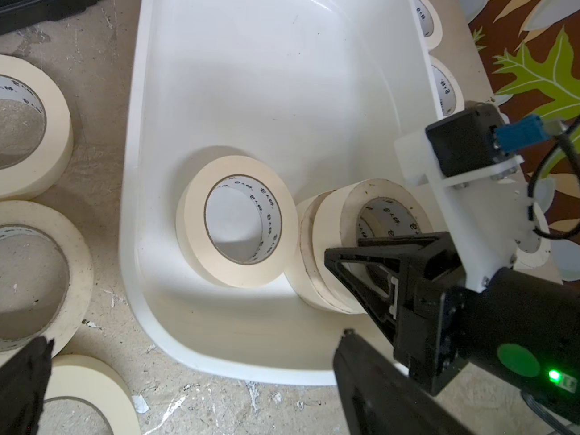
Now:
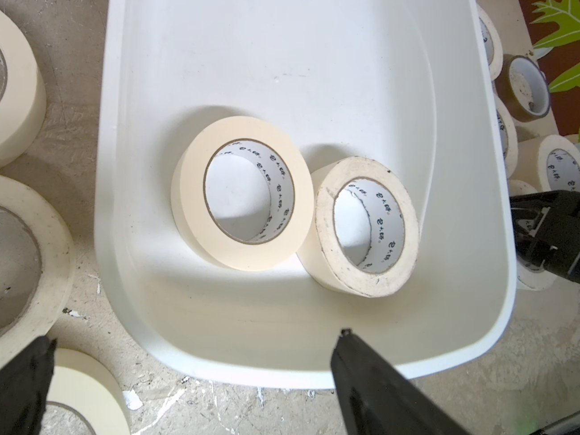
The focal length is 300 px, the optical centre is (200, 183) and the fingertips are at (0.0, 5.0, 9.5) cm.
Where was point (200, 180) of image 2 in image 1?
[201, 209]
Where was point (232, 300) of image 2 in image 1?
[229, 316]
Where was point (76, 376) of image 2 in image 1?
[97, 376]
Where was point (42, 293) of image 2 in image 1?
[69, 303]
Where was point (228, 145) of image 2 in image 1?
[225, 179]
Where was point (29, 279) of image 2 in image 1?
[54, 293]
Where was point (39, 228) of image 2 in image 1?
[68, 248]
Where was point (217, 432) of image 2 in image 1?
out of view
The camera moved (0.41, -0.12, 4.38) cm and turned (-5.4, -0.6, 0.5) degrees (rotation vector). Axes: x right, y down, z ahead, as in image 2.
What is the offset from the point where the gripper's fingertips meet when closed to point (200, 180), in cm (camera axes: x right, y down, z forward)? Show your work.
Same point in image 1: (201, 209)
Lens distortion: small
With the camera's turn undone = (201, 209) rotated by (5.4, 0.6, -0.5) degrees = (204, 181)
Parallax in x = 204 - 200 = 4 px, too small to triangulate
Estimated depth ~ 22.7 cm
Right of the camera = (x - centre x) * depth / focal length = (200 - 200) * 22.7 / 300 = 0.0 cm
Down from the camera = (y - centre y) * depth / focal length = (180 - 183) * 22.7 / 300 = -0.2 cm
From the fingertips = (right, down, depth) - fingertips = (0.0, -0.2, 22.7) - (0.0, 5.0, 9.5) = (0.0, -5.2, 13.2) cm
Between the fingers? no
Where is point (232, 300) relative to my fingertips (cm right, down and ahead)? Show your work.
Same point in image 1: (229, 316)
Lens distortion: small, but non-square pixels can throw off triangulation
Estimated depth ~ 25.0 cm
Right of the camera ~ 2.7 cm
Down from the camera ~ 9.2 cm
From the fingertips = (right, down, depth) - fingertips = (2.7, 9.2, 25.0) - (0.0, 5.0, 9.5) = (2.7, 4.2, 15.5) cm
Between the fingers? no
